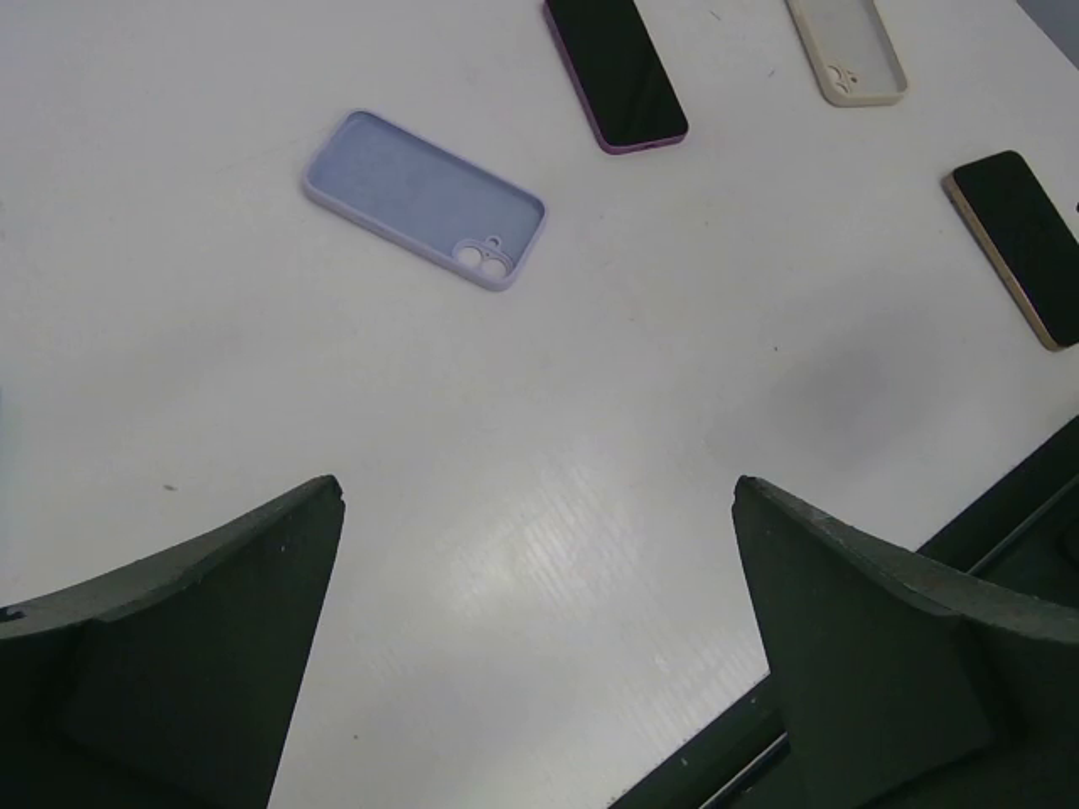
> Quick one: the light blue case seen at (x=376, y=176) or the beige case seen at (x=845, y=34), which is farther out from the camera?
The beige case.
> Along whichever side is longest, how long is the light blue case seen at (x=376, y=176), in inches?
About 5.9 inches.
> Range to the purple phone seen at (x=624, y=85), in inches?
About 19.1 inches.
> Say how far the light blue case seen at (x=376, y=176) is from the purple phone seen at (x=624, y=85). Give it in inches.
About 7.8 inches.
